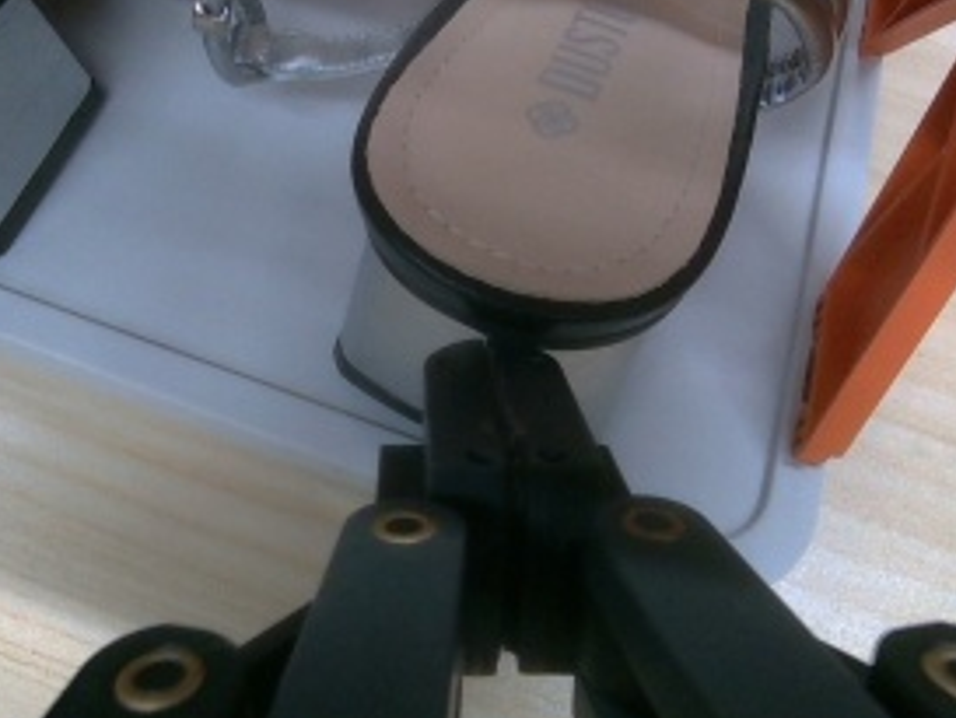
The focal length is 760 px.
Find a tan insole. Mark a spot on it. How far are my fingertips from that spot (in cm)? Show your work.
Where the fingertips would meet: at (475, 395), depth: about 11.2 cm
Tan insole: at (548, 148), depth: about 8.7 cm
Ahead = object depth - fingertip depth = 8.7 - 11.2 = -2.5 cm
Right of the fingertips: about 0.6 cm
Down from the fingertips: about -3.0 cm
Total distance = sqrt(ahead^2 + right^2 + down^2) = sqrt((-2.5)^2 + 0.6^2 + (-3.0)^2) = 4.0 cm
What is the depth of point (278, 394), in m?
0.14
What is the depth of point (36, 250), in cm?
15.4
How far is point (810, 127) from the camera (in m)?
0.18
